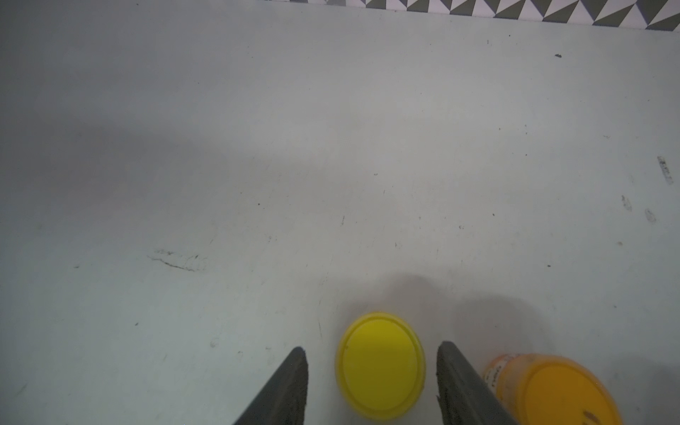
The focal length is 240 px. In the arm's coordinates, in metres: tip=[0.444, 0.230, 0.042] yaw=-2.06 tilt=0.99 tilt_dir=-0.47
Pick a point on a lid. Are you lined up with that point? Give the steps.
Lid: pixel (380, 363)
Spot straight below the gripper: (368, 358)
Offset right in the image ≈ 0.005 m
Offset up in the image ≈ -0.002 m
Image right, in the arm's axes = (cos(yaw), sin(yaw)) = (cos(-2.06), sin(-2.06)) = (-0.470, -0.883)
Image up, in the arm's axes = (-sin(yaw), cos(yaw)) = (0.883, -0.470)
Move = offset right × image right + offset up × image up = 0.005 × (-0.470, -0.883) + (-0.002) × (0.883, -0.470) = (-0.004, -0.003) m
Goal = tip + move = (0.444, 0.230) + (-0.004, -0.003) = (0.440, 0.227) m
Distance to move = √((-0.004)² + (-0.003)²) = 0.005 m
Lined up (within 0.02 m)? 0.005 < 0.02, so yes
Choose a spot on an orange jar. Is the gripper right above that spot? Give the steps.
Orange jar: pixel (552, 390)
Spot straight below the gripper: (368, 358)
Offset right in the image ≈ 0.067 m
Offset up in the image ≈ -0.009 m
Image right, in the arm's axes = (cos(yaw), sin(yaw)) = (cos(-2.06), sin(-2.06)) = (-0.470, -0.883)
Image up, in the arm's axes = (-sin(yaw), cos(yaw)) = (0.883, -0.470)
Move = offset right × image right + offset up × image up = 0.067 × (-0.470, -0.883) + (-0.009) × (0.883, -0.470) = (-0.039, -0.055) m
Goal = tip + move = (0.444, 0.230) + (-0.039, -0.055) = (0.405, 0.175) m
Distance to move = √((-0.039)² + (-0.055)²) = 0.067 m
Lined up (within 0.02 m)? 0.067 ≥ 0.02, so no
